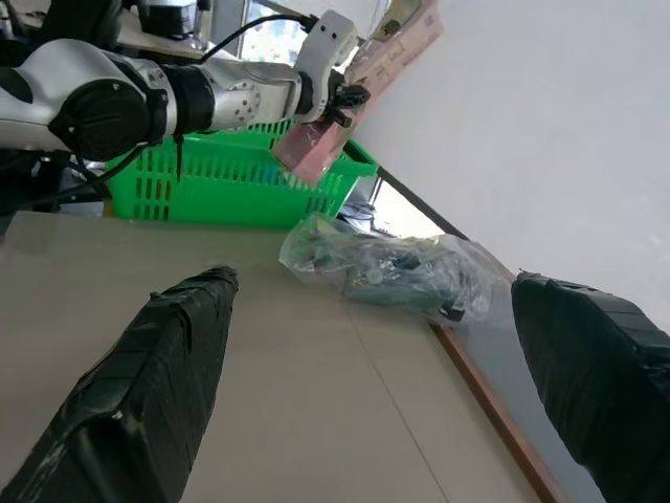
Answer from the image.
How far does the camera sit from the long slim pink printed box seen at (361, 80)?
The long slim pink printed box seen at (361, 80) lies at roughly 44.6 centimeters from the camera.
How much more distant from the viewpoint is the spot at pixel (150, 81) than the spot at pixel (41, 97)?
The spot at pixel (150, 81) is farther from the camera than the spot at pixel (41, 97) by 4.6 centimeters.
Please compare the spot at pixel (394, 18) and the green basket seen at (225, 178) and say which is nearer to the camera.
In the comparison between the spot at pixel (394, 18) and the green basket seen at (225, 178), the closer to the camera is the spot at pixel (394, 18).
distance camera the spot at pixel (173, 421)
Looking through the camera, the spot at pixel (173, 421) is about 6.5 centimeters away.
Which has the larger distance to the camera, the spot at pixel (557, 331) or the spot at pixel (330, 265)?
Comparing how far the spot at pixel (557, 331) and the spot at pixel (330, 265) are from the camera, the farther is the spot at pixel (330, 265).
camera to the spot at pixel (359, 298) distance pls
The depth of the spot at pixel (359, 298) is 46.7 centimeters.
How far off is the long slim pink printed box seen at (361, 80) from the green basket seen at (225, 178)?
As the crow flies, the green basket seen at (225, 178) to the long slim pink printed box seen at (361, 80) is 20.6 centimeters.
